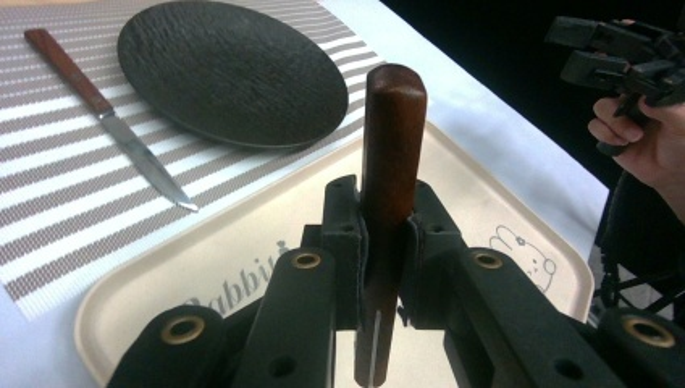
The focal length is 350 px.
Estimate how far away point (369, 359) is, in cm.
10.6
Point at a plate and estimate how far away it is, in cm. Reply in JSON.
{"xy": [222, 67], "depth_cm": 33.8}
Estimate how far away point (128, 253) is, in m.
0.22
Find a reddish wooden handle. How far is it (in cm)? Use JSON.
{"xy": [39, 36], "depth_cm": 27.5}
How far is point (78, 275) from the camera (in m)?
0.20
